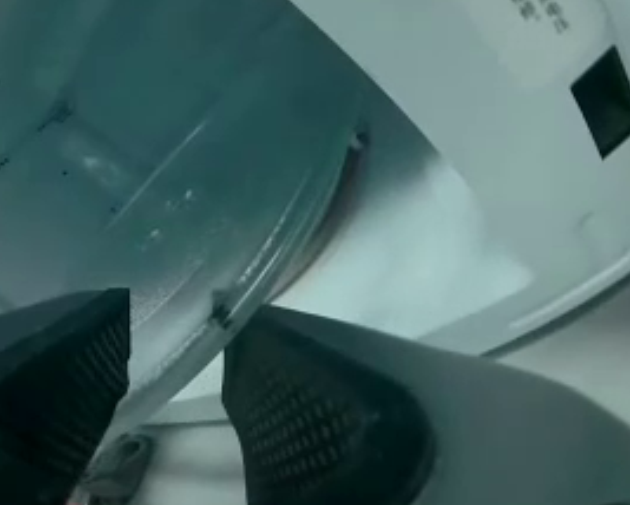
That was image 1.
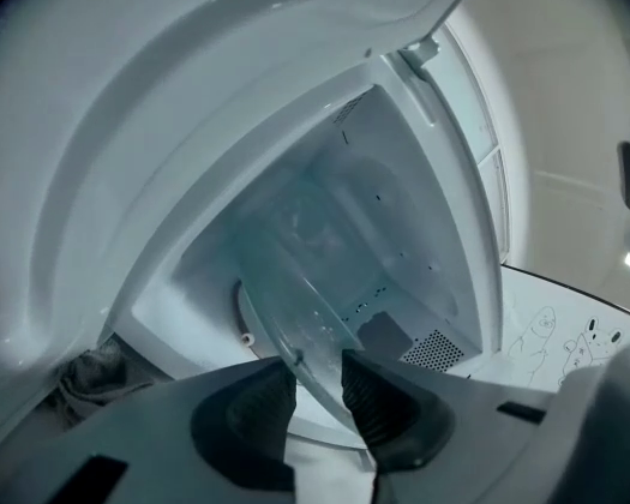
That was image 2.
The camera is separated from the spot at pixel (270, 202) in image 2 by 307 millimetres.
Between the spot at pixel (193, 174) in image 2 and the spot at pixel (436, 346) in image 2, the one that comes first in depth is the spot at pixel (193, 174) in image 2.
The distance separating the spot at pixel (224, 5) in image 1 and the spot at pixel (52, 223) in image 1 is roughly 250 millimetres.
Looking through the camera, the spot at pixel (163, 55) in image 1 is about 267 millimetres away.
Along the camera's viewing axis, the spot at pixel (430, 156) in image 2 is 78 millimetres out.
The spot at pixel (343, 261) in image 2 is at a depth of 355 millimetres.
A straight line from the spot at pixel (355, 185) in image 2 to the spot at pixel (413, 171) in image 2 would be 141 millimetres long.
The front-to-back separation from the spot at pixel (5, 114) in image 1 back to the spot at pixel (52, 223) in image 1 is 69 millimetres.
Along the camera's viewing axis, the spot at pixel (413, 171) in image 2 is 94 millimetres out.
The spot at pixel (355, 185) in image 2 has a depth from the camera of 230 millimetres.
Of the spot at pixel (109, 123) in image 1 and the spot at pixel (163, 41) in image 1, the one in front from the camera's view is the spot at pixel (163, 41) in image 1.
